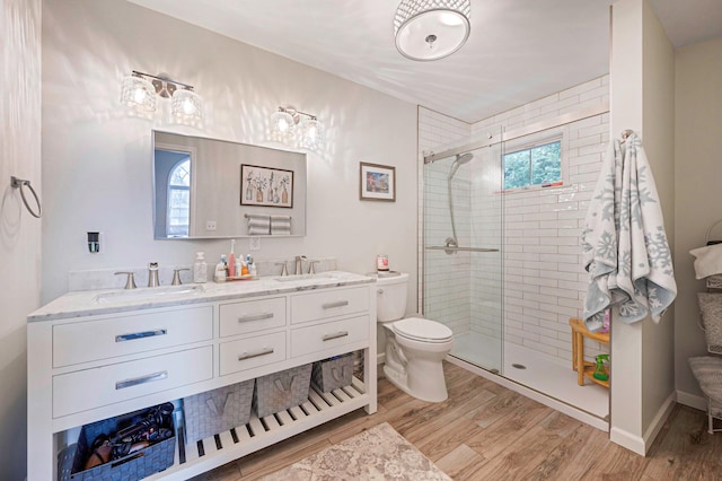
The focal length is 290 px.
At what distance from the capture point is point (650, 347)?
171cm

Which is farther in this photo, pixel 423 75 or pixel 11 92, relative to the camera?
pixel 423 75

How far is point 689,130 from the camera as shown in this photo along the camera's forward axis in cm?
204

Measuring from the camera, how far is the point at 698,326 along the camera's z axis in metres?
2.02

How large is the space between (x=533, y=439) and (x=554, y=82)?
2.75 meters

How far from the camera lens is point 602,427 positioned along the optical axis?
5.91 ft

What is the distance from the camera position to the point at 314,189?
2307 mm

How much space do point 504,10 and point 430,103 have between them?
119 cm

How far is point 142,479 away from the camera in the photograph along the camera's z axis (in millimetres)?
1295

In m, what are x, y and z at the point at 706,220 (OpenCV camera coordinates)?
(2.33, -0.13, 1.98)

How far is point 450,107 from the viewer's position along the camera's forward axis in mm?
3004

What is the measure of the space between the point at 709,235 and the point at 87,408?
11.7ft

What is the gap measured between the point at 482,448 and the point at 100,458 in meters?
1.88

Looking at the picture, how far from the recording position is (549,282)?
9.05ft

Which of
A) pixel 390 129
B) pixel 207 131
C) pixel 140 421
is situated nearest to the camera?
pixel 140 421

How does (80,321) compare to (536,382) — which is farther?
(536,382)

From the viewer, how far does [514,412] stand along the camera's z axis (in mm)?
1994

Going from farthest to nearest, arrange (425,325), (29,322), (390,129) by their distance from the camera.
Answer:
(390,129), (425,325), (29,322)

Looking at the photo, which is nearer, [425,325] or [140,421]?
[140,421]

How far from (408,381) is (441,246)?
129cm

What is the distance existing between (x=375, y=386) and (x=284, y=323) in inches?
32.5

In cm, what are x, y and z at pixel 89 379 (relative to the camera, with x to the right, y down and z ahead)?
(-106, 54, 115)

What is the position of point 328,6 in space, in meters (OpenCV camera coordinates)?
(-0.18, -1.34, 1.68)
